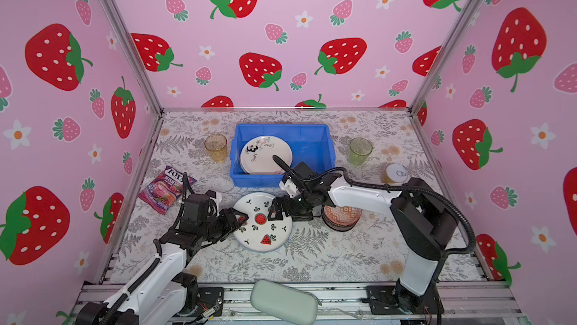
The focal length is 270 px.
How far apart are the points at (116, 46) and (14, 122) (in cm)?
47.4
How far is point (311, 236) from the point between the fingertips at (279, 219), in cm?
12.1
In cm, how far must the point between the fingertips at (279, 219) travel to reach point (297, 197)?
13.3
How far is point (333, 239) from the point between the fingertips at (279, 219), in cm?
18.7
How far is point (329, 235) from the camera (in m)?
0.88
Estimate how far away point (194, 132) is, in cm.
116.3
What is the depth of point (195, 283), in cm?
67.5
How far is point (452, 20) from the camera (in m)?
0.96
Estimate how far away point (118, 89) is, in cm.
97.5
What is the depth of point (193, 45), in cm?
103.8
